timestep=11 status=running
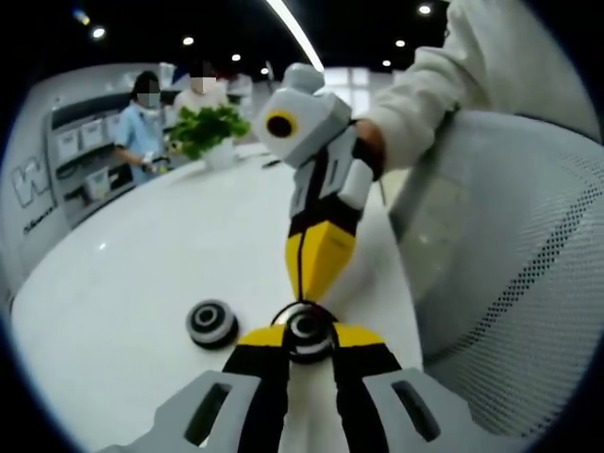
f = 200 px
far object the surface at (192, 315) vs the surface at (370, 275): surface at (370, 275)
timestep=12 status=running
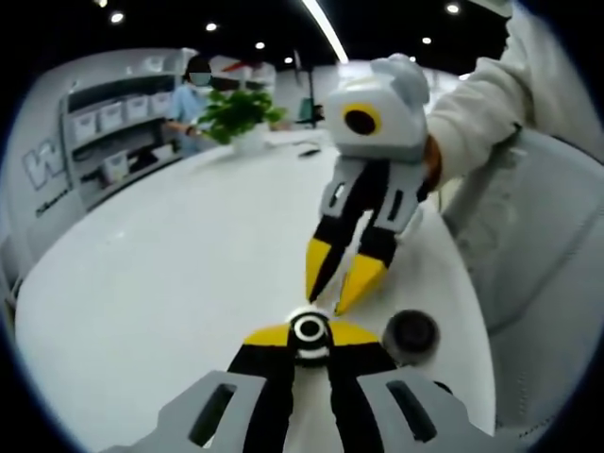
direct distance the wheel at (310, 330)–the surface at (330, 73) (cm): 547
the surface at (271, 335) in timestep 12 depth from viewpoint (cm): 9
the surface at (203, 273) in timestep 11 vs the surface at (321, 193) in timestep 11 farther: surface at (203, 273) in timestep 11
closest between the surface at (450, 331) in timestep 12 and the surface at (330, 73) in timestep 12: surface at (450, 331) in timestep 12
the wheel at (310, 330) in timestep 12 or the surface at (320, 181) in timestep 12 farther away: surface at (320, 181) in timestep 12
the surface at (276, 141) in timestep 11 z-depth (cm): 16
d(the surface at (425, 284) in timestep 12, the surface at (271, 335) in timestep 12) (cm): 15
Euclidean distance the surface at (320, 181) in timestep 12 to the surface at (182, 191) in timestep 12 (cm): 37
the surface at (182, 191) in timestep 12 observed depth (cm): 47
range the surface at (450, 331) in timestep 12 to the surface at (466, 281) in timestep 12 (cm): 7
